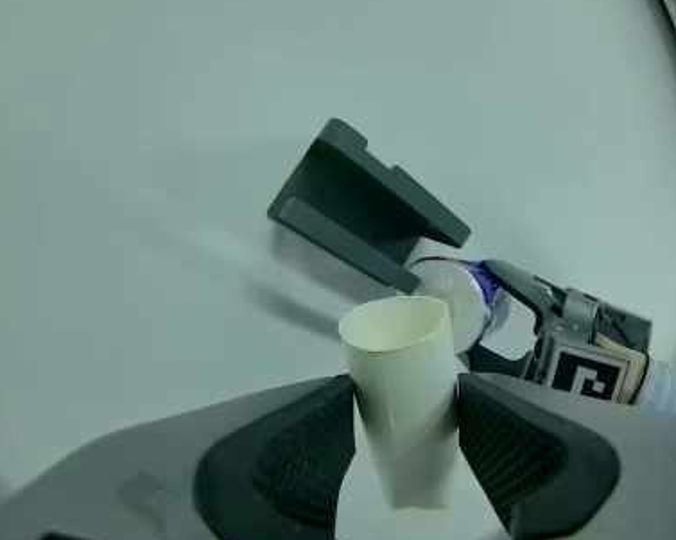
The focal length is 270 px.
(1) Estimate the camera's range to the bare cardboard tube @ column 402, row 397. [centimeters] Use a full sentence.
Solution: Relative to the camera, the bare cardboard tube @ column 402, row 397 sits at a depth of 10.0 cm.
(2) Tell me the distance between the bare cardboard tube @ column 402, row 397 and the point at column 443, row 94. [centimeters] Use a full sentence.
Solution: Measured in 3D, the distance from the bare cardboard tube @ column 402, row 397 to the point at column 443, row 94 is 34.2 cm.
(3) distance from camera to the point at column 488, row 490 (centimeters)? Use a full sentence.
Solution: In this image, the depth of the point at column 488, row 490 is roughly 8.5 cm.
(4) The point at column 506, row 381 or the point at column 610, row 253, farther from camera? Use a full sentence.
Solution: Between the point at column 610, row 253 and the point at column 506, row 381, the one that lies farther from the camera is the point at column 610, row 253.
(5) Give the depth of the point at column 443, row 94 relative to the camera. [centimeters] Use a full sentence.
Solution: The camera is separated from the point at column 443, row 94 by 28.0 cm.
